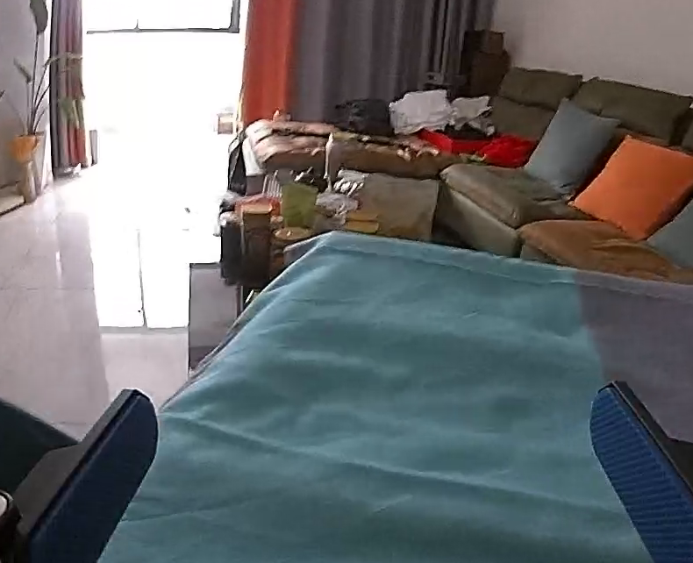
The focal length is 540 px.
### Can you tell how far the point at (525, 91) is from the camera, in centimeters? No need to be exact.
275 cm

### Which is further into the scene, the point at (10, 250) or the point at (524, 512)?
The point at (10, 250)

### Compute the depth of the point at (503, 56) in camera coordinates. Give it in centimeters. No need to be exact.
327 cm

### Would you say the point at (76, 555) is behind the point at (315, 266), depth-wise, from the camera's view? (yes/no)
No

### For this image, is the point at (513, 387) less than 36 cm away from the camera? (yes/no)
Yes

